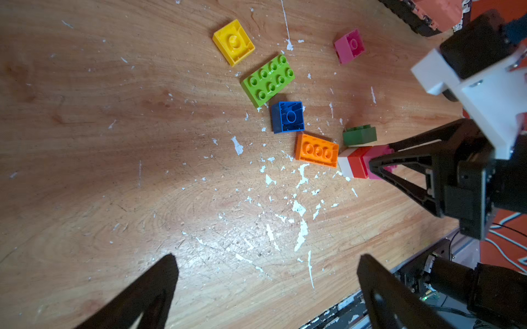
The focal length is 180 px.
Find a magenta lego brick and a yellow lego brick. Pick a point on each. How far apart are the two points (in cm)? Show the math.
Magenta lego brick: pixel (350, 48), depth ≈ 25.3 cm
Yellow lego brick: pixel (231, 39), depth ≈ 19.4 cm
Difference in the image plane ≈ 15.3 cm
Depth difference = 25.3 - 19.4 = 5.9 cm
Straight-line distance = √(difference in the image plane² + depth difference²) = √(15.3² + 5.9²) = 16.4 cm
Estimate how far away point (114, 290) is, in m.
0.155
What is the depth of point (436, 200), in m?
0.177
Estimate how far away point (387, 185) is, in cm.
33.0
